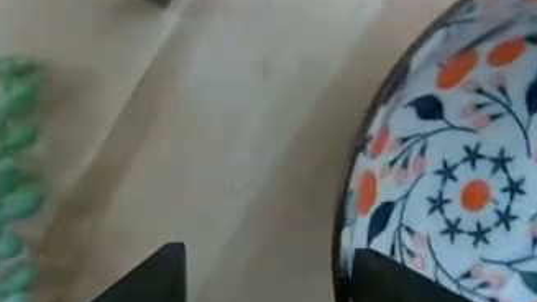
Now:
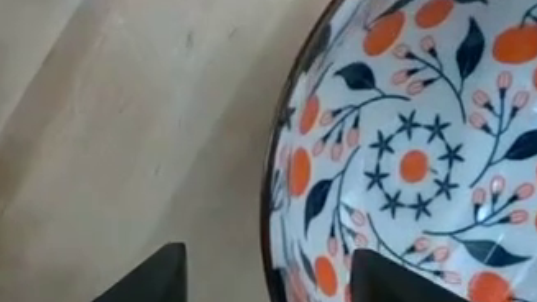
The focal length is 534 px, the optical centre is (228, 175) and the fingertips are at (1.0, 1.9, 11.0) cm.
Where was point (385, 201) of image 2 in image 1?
[445, 226]
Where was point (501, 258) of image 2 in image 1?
out of view
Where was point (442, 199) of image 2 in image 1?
[501, 229]
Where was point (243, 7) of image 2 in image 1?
[314, 40]
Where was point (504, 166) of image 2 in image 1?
out of view
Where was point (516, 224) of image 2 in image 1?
out of view
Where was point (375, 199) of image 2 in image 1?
[435, 223]
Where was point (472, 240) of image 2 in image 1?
[528, 271]
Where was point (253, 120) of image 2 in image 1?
[324, 145]
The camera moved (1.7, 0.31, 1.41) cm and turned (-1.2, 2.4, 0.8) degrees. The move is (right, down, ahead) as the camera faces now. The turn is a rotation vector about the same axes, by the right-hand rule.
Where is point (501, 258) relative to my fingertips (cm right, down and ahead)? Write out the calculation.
In image 1: out of view, so can't triangulate
Depth ≈ 17.1 cm
Right of the camera ≈ 8.9 cm
Down from the camera ≈ 2.7 cm
From the fingertips = (right, down, depth) - fingertips = (8.9, 2.7, 17.1) - (1.0, 1.9, 11.0) = (7.9, 0.8, 6.1) cm
Between the fingers? no
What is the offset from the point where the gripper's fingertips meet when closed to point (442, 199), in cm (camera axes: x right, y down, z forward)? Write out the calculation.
In image 1: (501, 229)
Lens distortion: small
Without the rotation = (501, 229) rotated by (1.2, -2.4, -0.8) degrees = (474, 213)
Disparity in x = 474 - 442 = 32 px
Pixels from centre = 474 - 228 = 246 px
Depth = (focal length * move right - pixels from centre * move ahead) / disparity = (534 * 1.7 - 246 * 1.41) / 32 = (907.8 - 346.86) / 32 = 560.94 / 32 = 17.5 cm
Right of the camera = (x - centre x) * depth / focal length = (442 - 228) * 17.5 / 534 = 7.0 cm
Down from the camera = (y - centre y) * depth / focal length = (199 - 175) * 17.5 / 534 = 0.8 cm
From the fingertips = (right, down, depth) - fingertips = (7.0, 0.8, 17.5) - (1.0, 1.9, 11.0) = (6.0, -1.1, 6.5) cm
Between the fingers? no
